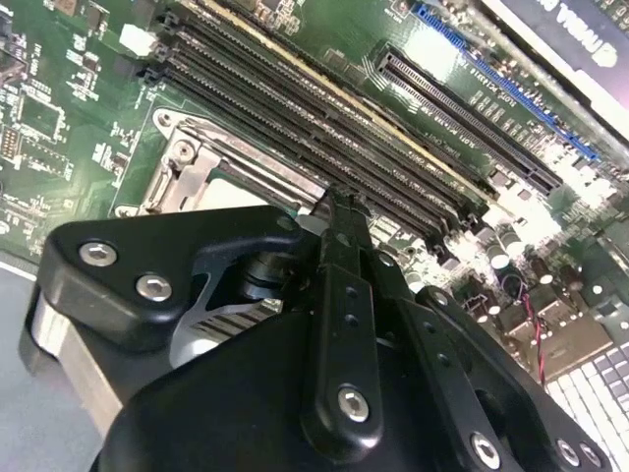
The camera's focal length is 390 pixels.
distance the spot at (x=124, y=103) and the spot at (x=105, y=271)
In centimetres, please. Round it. 11 cm
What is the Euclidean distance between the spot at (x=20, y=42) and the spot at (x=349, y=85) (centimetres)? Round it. 12 cm
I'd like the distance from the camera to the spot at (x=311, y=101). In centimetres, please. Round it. 15 cm
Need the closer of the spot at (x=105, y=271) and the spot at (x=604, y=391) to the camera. the spot at (x=105, y=271)
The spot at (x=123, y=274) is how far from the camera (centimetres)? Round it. 7 cm
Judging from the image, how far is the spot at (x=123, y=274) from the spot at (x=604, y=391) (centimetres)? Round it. 19 cm
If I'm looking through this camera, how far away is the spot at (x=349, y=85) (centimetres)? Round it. 15 cm
